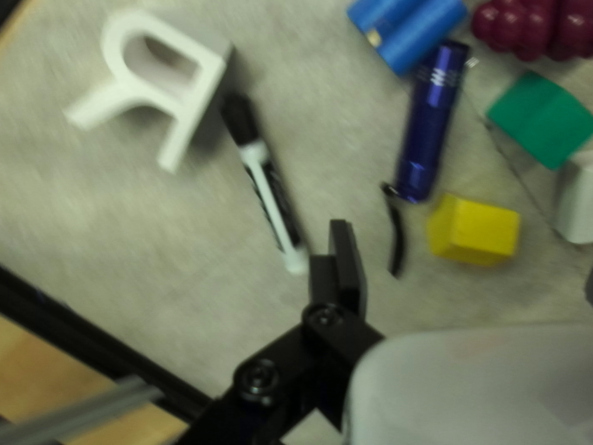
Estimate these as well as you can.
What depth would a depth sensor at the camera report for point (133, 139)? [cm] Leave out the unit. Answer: 26.0
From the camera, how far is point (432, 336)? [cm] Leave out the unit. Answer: 8.0
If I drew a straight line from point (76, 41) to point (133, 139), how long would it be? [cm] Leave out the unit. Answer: 5.8
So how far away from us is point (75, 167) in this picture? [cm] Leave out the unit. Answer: 26.8
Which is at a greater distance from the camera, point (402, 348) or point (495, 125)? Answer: point (495, 125)
